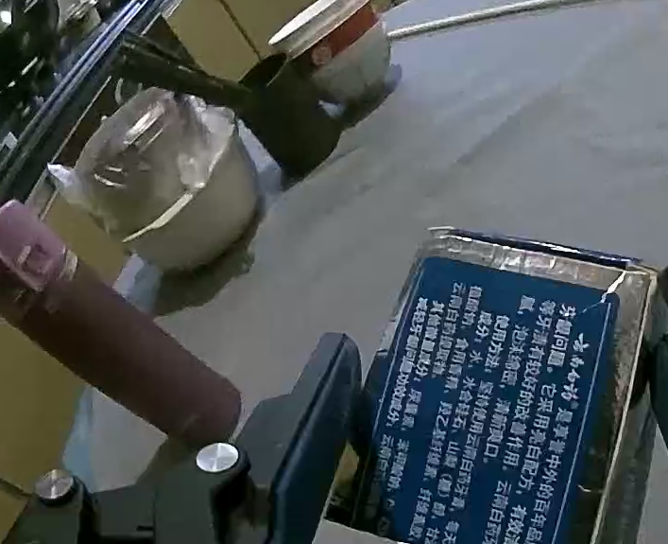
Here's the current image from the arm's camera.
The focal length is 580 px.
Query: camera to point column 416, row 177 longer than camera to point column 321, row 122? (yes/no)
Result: No
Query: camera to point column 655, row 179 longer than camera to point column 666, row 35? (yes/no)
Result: No
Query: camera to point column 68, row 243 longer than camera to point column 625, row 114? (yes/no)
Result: Yes
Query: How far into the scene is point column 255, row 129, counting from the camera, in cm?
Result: 54.9
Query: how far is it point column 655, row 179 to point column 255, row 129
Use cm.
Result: 36.9
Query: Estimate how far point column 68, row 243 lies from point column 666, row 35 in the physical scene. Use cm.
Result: 74.1
